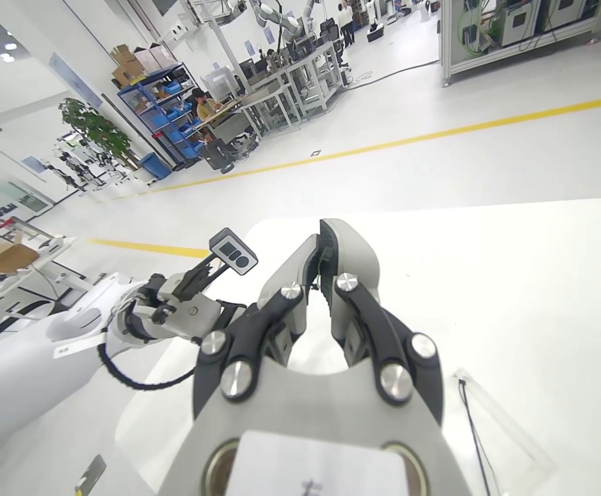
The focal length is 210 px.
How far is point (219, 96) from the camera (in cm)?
363.8
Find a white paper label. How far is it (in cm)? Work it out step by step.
Location: (272, 464)
Opposite edges: (234, 463), (403, 463)
Apparent size = 403 - 234 = 169 px
True size ~ 3.4 cm
Depth = focal length * true size / apparent size = 210 * 3.4 / 169 = 4.2 cm
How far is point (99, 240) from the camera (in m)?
3.465
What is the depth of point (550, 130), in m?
1.421
